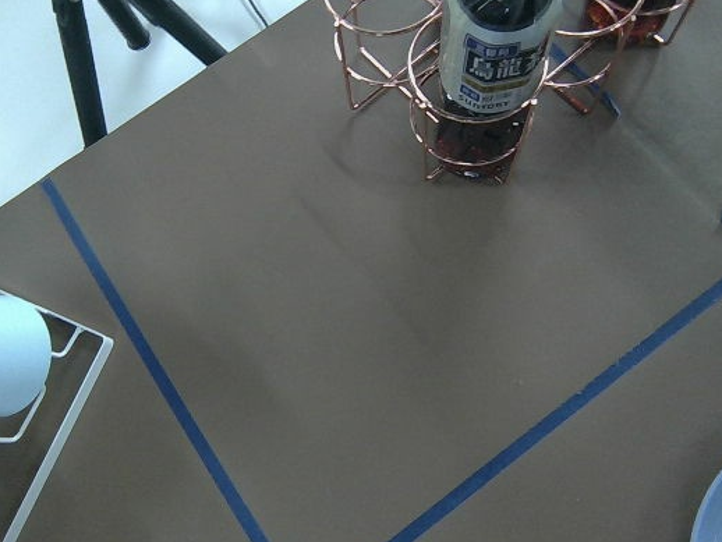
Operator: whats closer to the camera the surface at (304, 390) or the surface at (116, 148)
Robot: the surface at (304, 390)
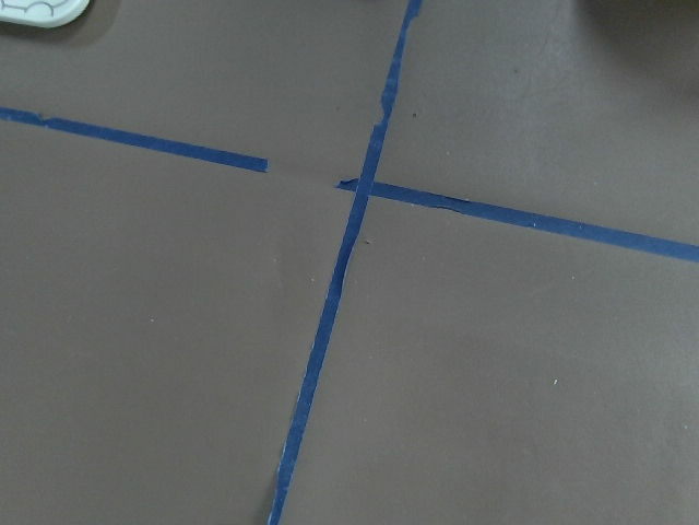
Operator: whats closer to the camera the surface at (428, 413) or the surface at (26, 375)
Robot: the surface at (428, 413)
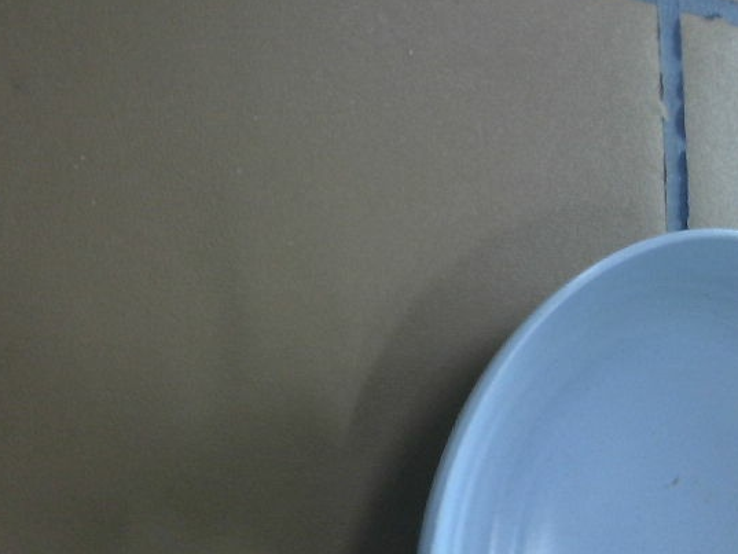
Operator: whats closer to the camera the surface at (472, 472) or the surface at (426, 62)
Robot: the surface at (472, 472)
